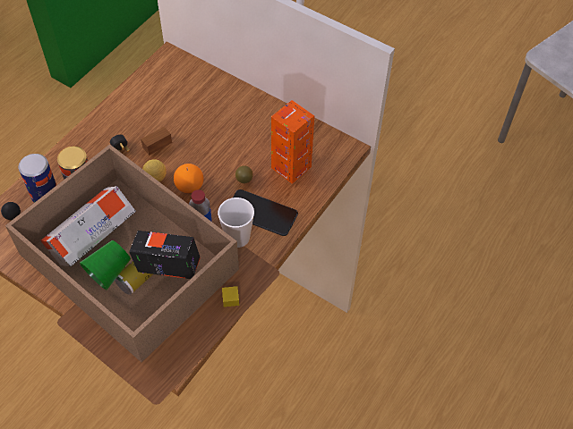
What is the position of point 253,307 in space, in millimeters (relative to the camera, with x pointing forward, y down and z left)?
(2780, 321, 112)

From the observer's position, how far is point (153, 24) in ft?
11.65

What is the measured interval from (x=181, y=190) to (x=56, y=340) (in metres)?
1.06

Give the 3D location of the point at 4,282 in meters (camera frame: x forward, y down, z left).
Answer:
(2.820, 0.239, 0.981)

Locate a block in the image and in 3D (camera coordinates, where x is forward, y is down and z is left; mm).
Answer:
(230, 296), at (1759, 178, 122)

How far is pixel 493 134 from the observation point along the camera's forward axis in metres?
3.23

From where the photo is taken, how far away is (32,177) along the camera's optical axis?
5.964ft

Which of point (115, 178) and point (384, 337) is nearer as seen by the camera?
point (115, 178)

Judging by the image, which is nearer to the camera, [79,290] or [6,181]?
[79,290]

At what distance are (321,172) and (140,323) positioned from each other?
0.58 metres

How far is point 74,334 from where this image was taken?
1.73m

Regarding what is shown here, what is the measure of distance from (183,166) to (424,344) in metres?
1.20

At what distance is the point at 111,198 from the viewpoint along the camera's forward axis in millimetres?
1814

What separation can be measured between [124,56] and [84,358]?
4.538 ft

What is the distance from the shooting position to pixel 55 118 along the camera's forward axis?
324.2cm

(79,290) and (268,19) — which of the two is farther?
(268,19)

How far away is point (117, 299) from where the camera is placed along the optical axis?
1.77 meters

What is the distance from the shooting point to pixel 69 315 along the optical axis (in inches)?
69.09
